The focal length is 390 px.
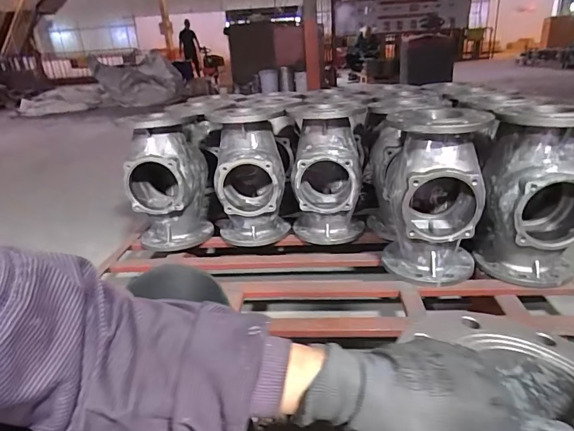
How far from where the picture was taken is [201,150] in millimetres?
1329

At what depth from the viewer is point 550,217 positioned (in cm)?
90.0

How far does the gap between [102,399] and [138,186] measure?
1.06 meters

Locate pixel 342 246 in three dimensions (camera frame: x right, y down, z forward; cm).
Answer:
(15.9, 8.8, 113.2)

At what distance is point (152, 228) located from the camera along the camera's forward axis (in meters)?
1.26

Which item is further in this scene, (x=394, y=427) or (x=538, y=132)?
(x=538, y=132)

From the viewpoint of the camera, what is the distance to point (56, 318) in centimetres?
23.4

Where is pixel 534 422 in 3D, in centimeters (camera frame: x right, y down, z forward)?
(15.9, 13.3, 24.9)

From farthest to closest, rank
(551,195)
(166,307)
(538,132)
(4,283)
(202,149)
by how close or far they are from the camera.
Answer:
(202,149) → (551,195) → (538,132) → (166,307) → (4,283)

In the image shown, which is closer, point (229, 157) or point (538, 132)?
point (538, 132)

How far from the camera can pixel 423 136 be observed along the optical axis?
79.7cm

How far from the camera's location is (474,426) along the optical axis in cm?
24.0

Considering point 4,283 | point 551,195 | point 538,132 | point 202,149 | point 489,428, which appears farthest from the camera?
point 202,149

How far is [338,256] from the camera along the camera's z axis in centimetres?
107.0

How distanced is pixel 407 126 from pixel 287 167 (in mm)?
556

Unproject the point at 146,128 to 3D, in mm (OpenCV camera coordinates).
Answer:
(-384, -237, 1086)

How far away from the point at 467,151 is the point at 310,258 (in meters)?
0.50

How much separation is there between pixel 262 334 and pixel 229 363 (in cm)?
3.0

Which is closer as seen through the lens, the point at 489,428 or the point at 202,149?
the point at 489,428

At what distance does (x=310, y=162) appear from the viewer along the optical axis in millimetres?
1076

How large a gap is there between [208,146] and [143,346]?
1.12m

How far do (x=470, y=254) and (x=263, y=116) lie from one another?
63.4cm

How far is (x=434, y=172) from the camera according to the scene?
0.80m
